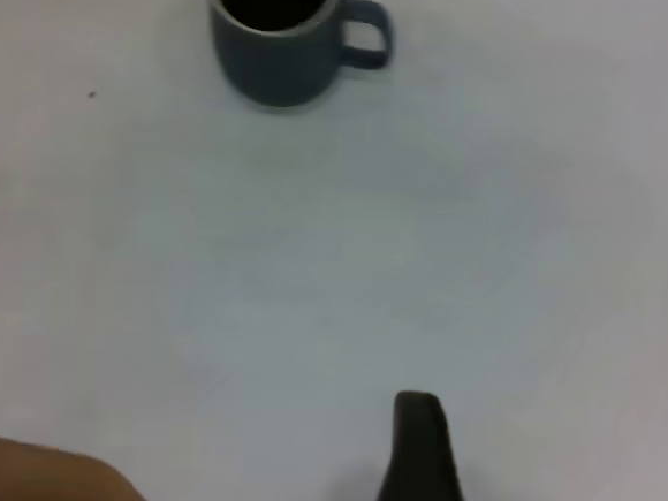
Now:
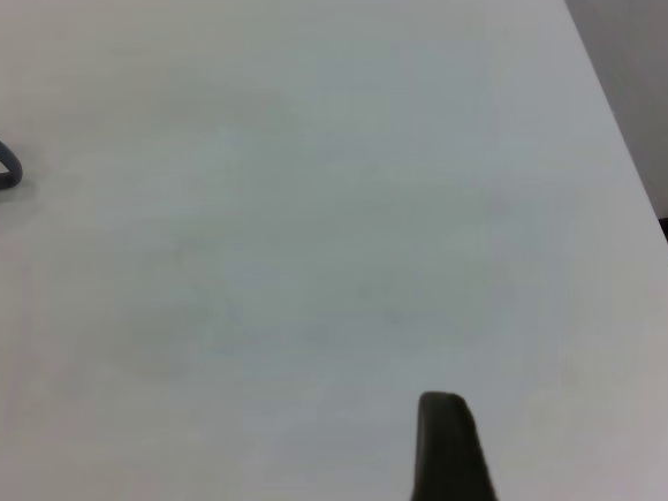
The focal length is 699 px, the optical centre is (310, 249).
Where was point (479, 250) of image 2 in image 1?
[613, 278]
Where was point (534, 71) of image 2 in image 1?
out of view
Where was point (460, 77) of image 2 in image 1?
[659, 67]
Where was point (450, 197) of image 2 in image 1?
[602, 207]
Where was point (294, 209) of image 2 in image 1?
[428, 167]
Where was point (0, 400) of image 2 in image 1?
[83, 278]
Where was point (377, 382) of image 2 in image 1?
[458, 385]
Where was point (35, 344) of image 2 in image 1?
[129, 232]
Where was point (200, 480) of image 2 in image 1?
[256, 425]
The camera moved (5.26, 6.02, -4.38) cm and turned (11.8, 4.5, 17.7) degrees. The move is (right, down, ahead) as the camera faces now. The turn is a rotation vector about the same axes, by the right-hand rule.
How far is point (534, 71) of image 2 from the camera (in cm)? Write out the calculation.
Match in image 1: out of view, so can't triangulate
Depth by eye ≈ 62.5 cm
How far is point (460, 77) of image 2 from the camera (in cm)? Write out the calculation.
Match in image 1: (659, 67)
Lens distortion: small
With the camera's turn undone = (659, 67) rotated by (-11.8, -4.5, -17.7) degrees = (536, 135)
Parallax in x = 536 - 460 = 76 px
Pixels from centre = 536 - 310 = 226 px
Depth = (focal length × move right - pixels from centre × move ahead) / parallax = (699 × 5.26 - 226 × (-4.38)) / 76 = (3676.74 - (-989.88)) / 76 = 4666.62 / 76 = 61.4 cm
